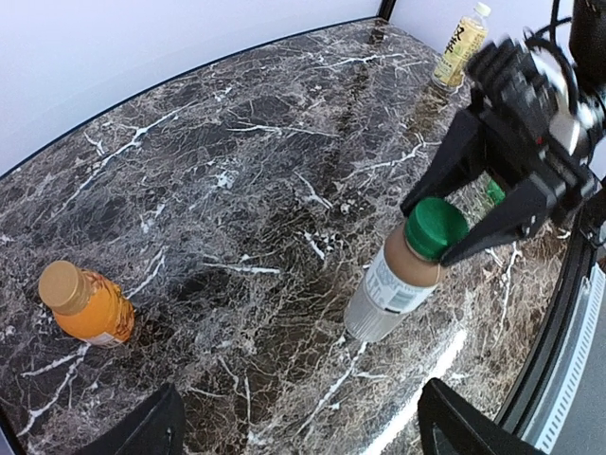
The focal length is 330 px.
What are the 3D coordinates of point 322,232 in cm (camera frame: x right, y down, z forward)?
(3.3, 0.5, 39.3)

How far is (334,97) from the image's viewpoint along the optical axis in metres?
0.533

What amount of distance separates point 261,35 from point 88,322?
63.0 cm

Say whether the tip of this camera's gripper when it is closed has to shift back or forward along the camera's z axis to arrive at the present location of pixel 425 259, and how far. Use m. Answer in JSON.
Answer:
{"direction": "forward", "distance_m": 0.107}

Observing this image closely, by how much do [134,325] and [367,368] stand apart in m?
0.250

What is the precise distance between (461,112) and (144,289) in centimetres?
33.7

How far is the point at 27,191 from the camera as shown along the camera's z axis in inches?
14.00

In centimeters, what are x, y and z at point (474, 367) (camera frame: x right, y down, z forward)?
(21.8, 16.8, 32.9)

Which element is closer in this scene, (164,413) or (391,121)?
(164,413)

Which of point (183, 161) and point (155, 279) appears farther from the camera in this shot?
point (183, 161)

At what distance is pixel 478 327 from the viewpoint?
1.171 feet

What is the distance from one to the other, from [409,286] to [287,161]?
27.7 centimetres

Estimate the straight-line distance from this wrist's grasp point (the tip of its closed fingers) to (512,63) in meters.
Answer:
0.141

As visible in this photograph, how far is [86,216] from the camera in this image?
1.163 ft

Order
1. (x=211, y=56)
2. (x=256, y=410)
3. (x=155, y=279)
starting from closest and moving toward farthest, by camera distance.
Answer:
(x=256, y=410) < (x=155, y=279) < (x=211, y=56)

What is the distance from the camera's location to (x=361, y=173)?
45.0 cm

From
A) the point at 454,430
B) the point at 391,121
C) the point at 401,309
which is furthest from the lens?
the point at 391,121

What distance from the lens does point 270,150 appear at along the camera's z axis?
447 mm

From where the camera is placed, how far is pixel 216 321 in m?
0.321

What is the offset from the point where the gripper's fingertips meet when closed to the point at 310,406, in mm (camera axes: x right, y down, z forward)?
(12, 122, 199)

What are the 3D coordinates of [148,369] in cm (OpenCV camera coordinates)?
(-14.8, 14.1, 28.4)

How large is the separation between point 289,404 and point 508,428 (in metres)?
0.283

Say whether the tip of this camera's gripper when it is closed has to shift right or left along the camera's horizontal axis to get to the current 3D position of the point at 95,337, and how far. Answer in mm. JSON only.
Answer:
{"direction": "left", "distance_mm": 178}

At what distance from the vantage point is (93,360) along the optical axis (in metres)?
0.275

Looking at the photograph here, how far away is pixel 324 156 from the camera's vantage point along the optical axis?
0.455 meters

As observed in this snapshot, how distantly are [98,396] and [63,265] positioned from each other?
15.3cm

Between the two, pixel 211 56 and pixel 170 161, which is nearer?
pixel 170 161
